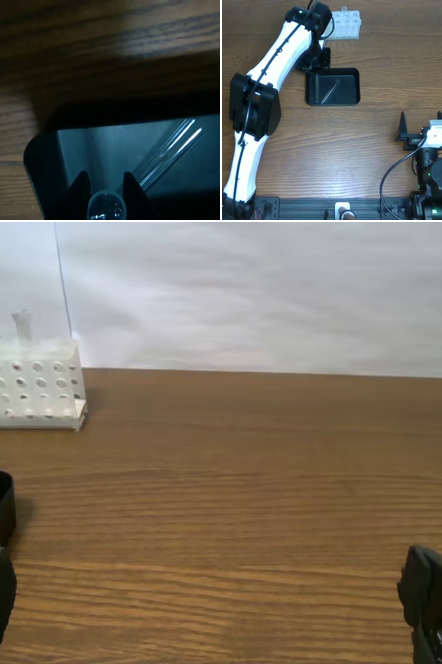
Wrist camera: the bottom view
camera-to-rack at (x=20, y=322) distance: 43 cm
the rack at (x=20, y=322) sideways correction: left: 23 cm
